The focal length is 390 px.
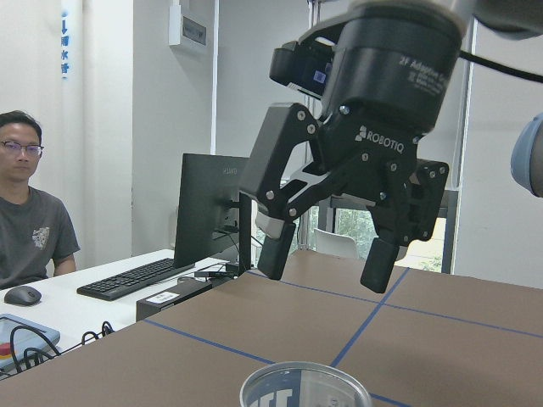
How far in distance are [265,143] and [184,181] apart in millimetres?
833

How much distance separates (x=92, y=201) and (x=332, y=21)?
2488 millimetres

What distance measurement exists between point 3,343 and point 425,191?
869mm

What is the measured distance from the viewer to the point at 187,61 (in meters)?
2.71

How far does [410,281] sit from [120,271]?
100.4 centimetres

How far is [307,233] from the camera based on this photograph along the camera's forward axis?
1485 mm

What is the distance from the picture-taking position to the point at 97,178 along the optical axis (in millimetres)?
2434

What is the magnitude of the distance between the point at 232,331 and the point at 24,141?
3.994 feet

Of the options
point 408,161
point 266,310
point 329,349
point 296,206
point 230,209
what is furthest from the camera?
point 230,209

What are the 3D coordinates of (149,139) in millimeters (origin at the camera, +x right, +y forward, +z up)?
(-753, 2438, 407)

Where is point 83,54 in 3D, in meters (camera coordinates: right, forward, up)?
(-1.134, 2.371, 0.909)

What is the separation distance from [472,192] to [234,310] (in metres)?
1.85

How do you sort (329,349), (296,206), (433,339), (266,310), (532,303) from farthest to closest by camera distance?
(532,303), (266,310), (433,339), (329,349), (296,206)

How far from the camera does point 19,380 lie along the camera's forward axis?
582 mm

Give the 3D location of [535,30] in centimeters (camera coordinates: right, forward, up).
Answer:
(21.1, 31.2, 13.9)

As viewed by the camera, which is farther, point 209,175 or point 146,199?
point 146,199

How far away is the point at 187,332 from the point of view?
2.513 feet

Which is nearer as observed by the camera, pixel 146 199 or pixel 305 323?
pixel 305 323

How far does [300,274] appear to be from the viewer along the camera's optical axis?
3.872 feet

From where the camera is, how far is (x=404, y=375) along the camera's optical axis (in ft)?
2.12

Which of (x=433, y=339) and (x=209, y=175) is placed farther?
(x=209, y=175)

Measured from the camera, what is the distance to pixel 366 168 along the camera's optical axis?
258mm

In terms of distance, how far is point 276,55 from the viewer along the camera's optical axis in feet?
1.03
